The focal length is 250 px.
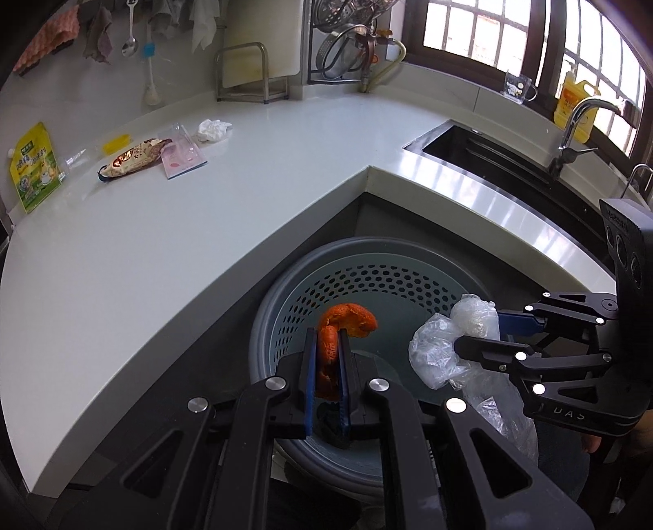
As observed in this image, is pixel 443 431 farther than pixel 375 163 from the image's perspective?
No

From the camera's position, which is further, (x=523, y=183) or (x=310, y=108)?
(x=523, y=183)

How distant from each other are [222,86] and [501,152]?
0.797 m

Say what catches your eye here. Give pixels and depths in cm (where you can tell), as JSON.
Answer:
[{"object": "bin", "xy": [286, 285], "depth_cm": 23.6}, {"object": "yellow pouch", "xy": [35, 167]}, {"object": "peel", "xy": [331, 355], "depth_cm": 10.3}, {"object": "counter", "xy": [204, 245], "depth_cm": 17.1}]

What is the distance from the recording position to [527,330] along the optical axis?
0.135m

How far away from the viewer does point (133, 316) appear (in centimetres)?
12.7

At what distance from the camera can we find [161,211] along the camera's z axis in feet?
0.651

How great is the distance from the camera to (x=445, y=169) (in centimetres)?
29.2

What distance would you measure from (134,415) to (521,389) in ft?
0.853

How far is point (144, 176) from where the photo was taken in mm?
250

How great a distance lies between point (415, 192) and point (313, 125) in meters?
0.225

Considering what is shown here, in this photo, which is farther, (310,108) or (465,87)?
(465,87)

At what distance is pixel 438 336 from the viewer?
14.8cm

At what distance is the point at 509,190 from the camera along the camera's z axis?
533mm

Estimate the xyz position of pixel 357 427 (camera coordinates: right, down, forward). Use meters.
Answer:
(0.009, 0.046, 0.065)

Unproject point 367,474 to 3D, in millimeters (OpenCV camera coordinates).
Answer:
(32, 157, 147)

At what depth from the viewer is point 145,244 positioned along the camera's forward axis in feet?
0.556

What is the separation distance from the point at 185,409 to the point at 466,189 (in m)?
0.328
